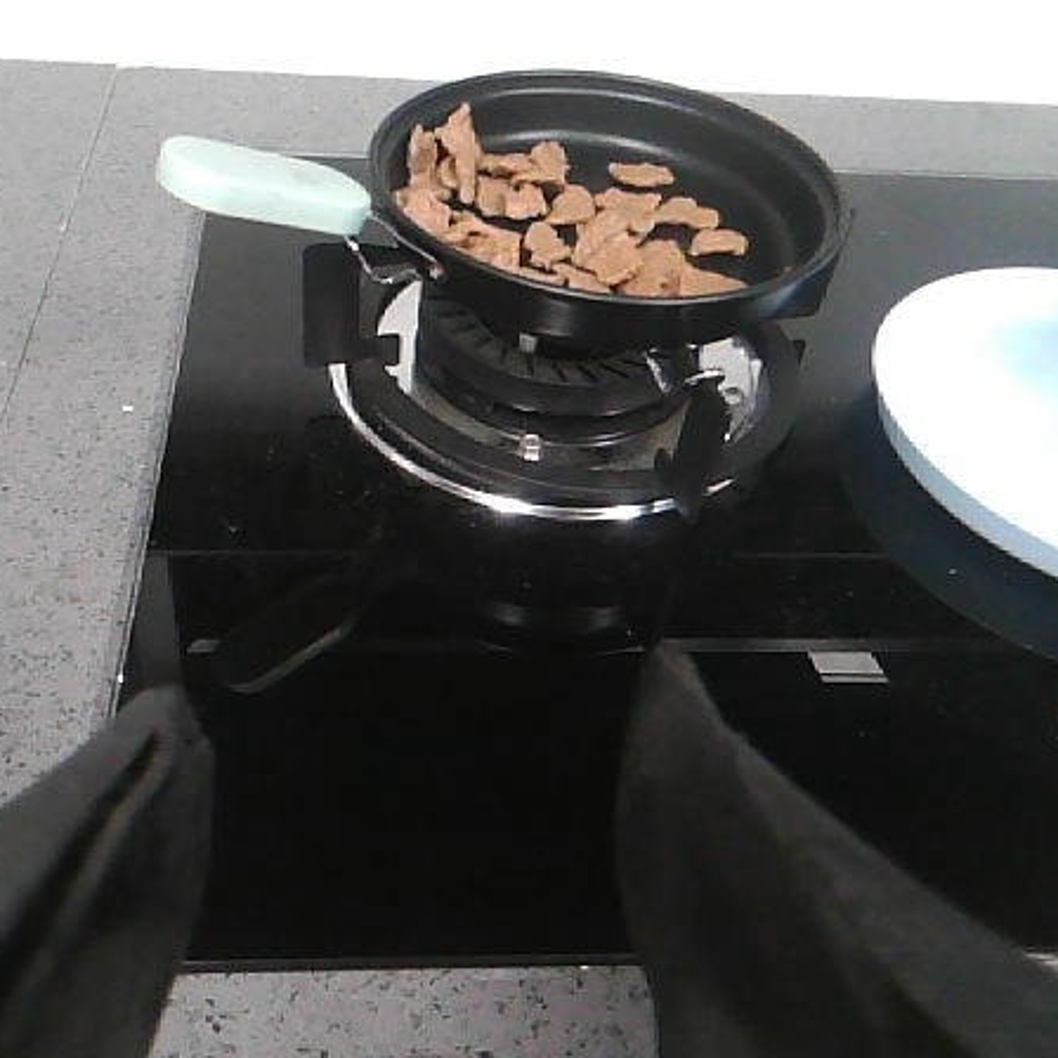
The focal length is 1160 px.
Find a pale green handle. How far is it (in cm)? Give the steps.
Position in the image: (225, 178)
Edges: (159, 164), (369, 210)
Apparent span = √((369 − 159)² + (210 − 164)²) = 215 px
True span ≈ 6.2 cm
Depth = focal length × true span ÷ apparent span = 1160 × 6.2 ÷ 215 = 33.5 cm
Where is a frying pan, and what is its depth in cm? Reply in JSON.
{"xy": [733, 159], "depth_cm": 44.5}
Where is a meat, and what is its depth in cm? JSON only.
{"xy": [638, 175], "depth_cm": 44.6}
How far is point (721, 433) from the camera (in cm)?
36.2
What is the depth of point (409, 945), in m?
0.289
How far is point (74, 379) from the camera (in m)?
0.447
